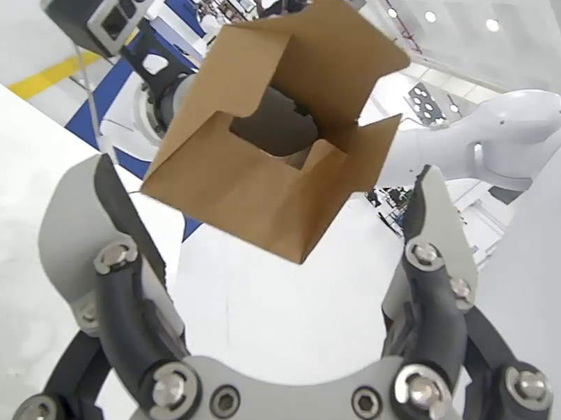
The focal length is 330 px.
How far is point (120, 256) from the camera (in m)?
0.081
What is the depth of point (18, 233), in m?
0.367
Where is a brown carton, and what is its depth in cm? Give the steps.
Location: (324, 56)
Opposite edges: (197, 73), (380, 166)
Apparent size = sqrt((380 - 197)^2 + (166 - 73)^2) = 205 px
Real size ≈ 8.3 cm
Distance from the camera = focal length * real size / apparent size = 330 * 8.3 / 205 = 13.4 cm
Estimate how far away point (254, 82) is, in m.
0.124
